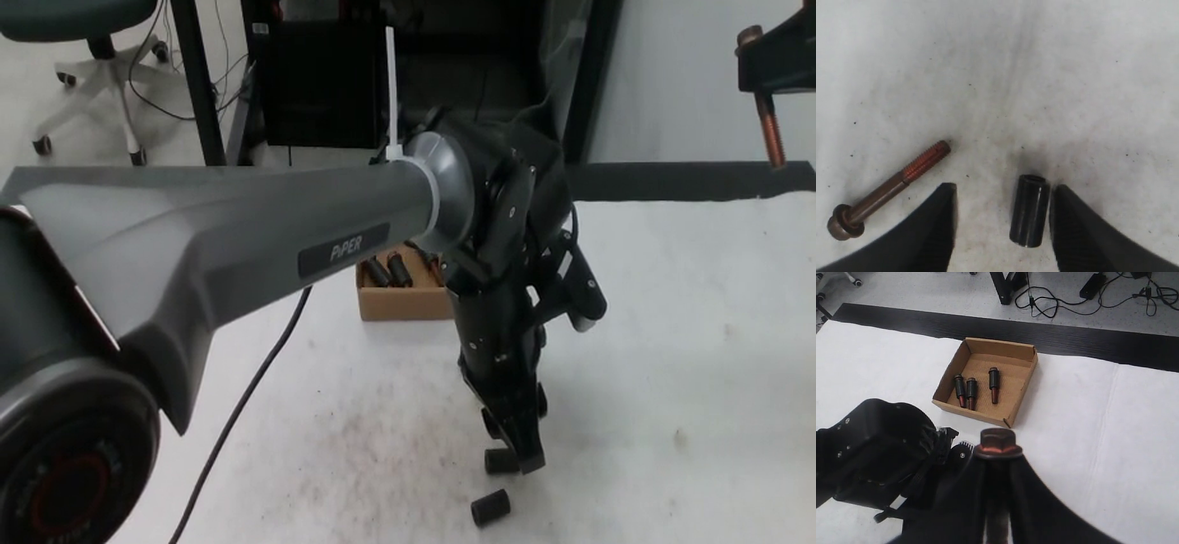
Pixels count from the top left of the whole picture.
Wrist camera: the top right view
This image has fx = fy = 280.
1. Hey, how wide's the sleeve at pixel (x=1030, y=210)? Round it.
2 centimetres
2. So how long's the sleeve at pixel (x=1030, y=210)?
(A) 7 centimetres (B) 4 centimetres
B
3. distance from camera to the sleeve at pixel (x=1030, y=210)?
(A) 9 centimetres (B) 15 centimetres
B
